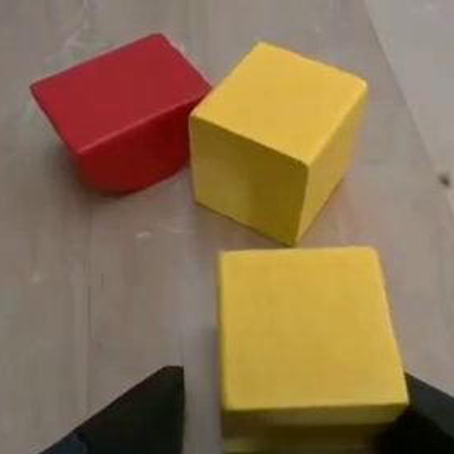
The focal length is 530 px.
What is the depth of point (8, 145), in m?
0.15
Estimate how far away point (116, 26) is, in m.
0.18
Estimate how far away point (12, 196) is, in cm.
14.1
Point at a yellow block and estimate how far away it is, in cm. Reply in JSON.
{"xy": [388, 383], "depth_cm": 8.2}
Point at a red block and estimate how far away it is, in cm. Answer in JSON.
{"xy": [122, 111], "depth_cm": 12.6}
